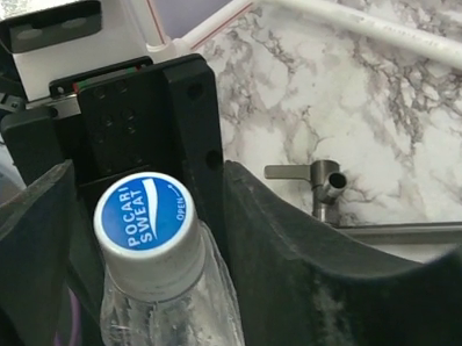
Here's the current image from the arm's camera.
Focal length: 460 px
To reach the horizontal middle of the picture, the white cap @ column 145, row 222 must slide right.
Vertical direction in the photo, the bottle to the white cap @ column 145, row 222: up.
